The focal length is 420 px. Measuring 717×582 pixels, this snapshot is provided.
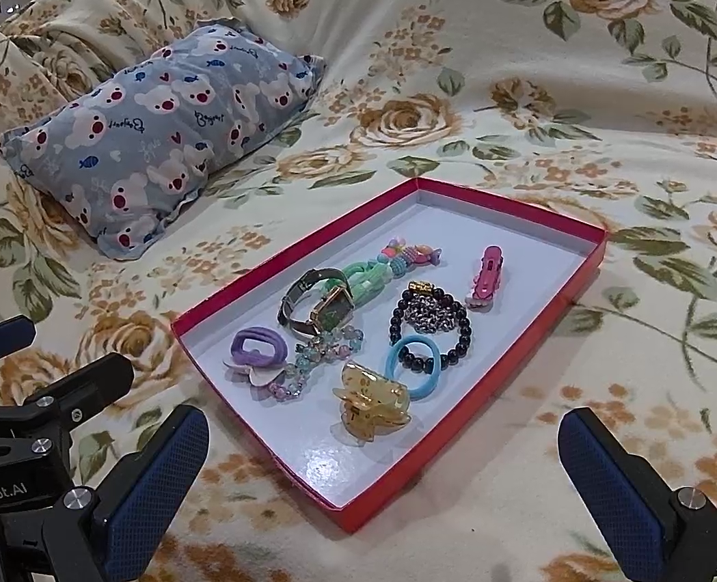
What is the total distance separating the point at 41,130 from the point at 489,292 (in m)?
0.683

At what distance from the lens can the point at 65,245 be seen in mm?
530

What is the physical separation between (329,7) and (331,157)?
0.348m

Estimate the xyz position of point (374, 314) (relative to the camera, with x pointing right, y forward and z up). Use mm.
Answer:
(12, 311, -17)

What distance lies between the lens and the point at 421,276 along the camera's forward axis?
33.6cm

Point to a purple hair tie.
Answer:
[257, 348]

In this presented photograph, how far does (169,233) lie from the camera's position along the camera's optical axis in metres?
0.586

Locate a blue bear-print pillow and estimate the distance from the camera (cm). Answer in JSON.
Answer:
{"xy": [166, 111], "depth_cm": 57.6}

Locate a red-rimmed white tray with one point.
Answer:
(590, 255)

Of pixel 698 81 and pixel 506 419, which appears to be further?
pixel 698 81

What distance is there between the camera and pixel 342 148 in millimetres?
663

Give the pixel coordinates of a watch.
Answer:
(318, 305)

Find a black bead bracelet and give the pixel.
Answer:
[430, 322]

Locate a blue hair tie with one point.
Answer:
(414, 357)

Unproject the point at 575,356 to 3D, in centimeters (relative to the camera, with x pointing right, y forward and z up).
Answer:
(13.7, 24.0, -4.2)

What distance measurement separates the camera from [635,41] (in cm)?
42.7

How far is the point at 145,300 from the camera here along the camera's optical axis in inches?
17.40

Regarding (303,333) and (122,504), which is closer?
(122,504)

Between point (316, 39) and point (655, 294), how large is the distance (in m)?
0.777

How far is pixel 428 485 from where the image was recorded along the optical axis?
19.3 centimetres

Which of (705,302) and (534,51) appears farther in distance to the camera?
(534,51)

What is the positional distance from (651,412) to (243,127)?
726 millimetres

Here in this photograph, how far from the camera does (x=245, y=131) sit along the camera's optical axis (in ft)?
2.317
